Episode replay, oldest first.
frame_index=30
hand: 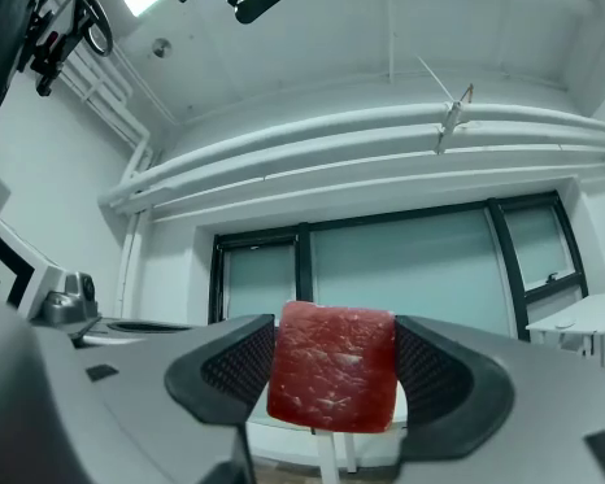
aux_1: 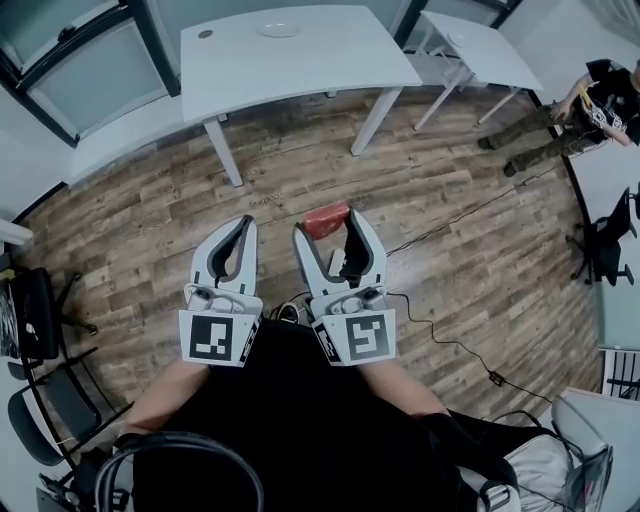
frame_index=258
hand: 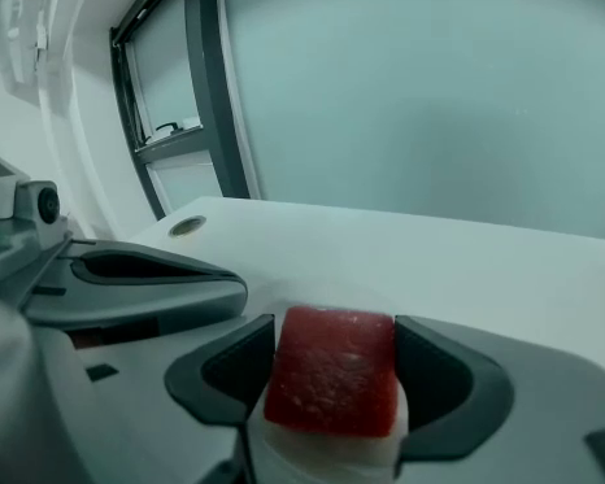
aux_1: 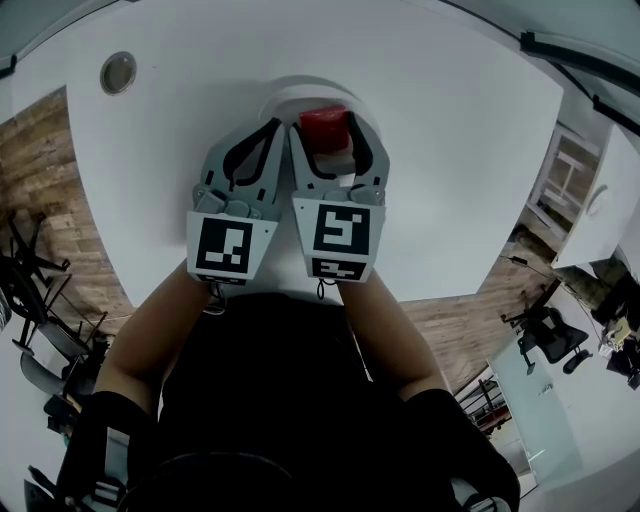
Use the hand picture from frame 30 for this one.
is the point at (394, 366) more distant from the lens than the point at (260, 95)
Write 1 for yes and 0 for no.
0
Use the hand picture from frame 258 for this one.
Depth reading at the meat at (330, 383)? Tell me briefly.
I'd estimate 8 cm.
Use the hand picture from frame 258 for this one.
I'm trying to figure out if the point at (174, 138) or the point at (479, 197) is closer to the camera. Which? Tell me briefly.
the point at (479, 197)
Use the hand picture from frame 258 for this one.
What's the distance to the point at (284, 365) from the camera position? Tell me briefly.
Roughly 9 cm from the viewpoint.
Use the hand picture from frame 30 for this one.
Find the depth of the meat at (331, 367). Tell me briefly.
Close to 9 cm.
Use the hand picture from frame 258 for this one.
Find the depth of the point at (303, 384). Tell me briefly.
Depth: 8 cm.
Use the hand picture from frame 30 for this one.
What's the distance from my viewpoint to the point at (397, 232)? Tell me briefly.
About 151 cm.
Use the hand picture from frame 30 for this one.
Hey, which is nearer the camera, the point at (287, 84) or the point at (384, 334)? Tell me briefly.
It's the point at (384, 334).
